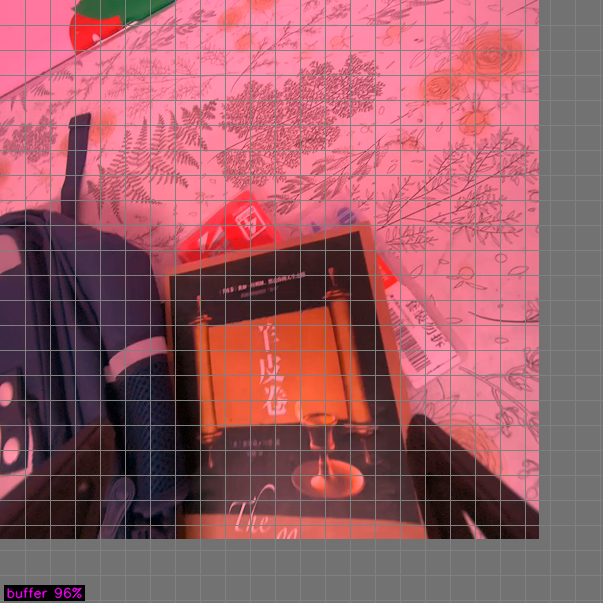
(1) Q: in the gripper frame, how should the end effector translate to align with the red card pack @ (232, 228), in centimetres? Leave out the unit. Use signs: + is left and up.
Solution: [2.0, 0.2]
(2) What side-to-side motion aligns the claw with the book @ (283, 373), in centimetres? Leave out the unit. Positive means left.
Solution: -1.5
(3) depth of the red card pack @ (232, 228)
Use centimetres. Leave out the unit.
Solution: 24.0
